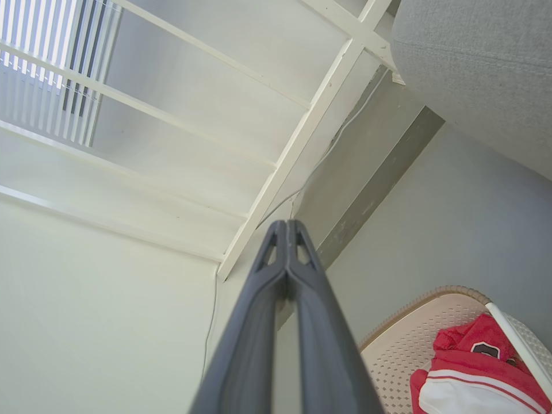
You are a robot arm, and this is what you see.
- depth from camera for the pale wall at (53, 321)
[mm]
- About 780 millimetres.
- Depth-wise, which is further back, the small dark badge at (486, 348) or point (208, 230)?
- Point (208, 230).
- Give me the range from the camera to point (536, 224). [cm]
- About 41.0 centimetres.
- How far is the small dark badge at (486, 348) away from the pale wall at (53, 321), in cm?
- About 101.6 centimetres.
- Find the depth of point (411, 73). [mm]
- About 351 millimetres.
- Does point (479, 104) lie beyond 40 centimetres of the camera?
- No.
